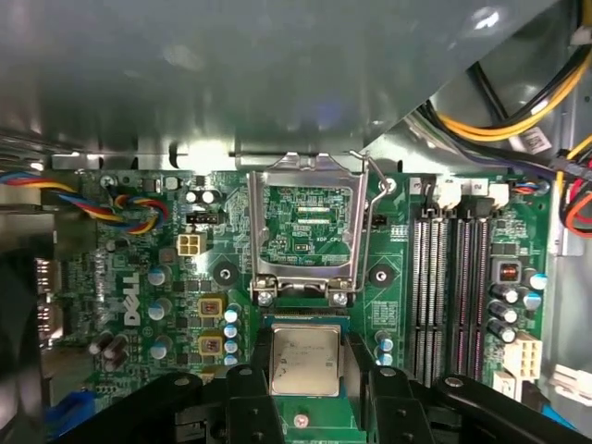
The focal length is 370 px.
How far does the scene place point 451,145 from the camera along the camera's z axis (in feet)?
0.526

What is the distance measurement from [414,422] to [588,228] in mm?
138

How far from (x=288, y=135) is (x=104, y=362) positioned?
5.74 inches

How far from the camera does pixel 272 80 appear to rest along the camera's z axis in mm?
67

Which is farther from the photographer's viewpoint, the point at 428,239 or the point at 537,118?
the point at 428,239

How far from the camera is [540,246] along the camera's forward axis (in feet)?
0.574

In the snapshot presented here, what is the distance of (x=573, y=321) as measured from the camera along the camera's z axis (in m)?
0.193

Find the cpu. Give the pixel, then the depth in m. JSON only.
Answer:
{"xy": [304, 359], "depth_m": 0.162}

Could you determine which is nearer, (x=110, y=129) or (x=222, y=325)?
(x=110, y=129)

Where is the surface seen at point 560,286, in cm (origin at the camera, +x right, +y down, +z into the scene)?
(13.9, 3.0, 19.0)

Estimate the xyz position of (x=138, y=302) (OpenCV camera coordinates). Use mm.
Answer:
(-76, 36, 179)

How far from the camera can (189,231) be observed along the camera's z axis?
0.174 metres

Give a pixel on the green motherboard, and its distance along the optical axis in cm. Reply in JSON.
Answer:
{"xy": [140, 278], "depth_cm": 17.8}

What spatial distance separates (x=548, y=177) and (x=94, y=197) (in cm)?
21.1

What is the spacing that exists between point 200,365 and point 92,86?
146 millimetres

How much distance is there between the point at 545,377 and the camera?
0.188 meters

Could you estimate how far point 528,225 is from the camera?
0.572 ft

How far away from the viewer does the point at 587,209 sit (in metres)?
0.162

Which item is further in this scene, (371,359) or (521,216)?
(521,216)
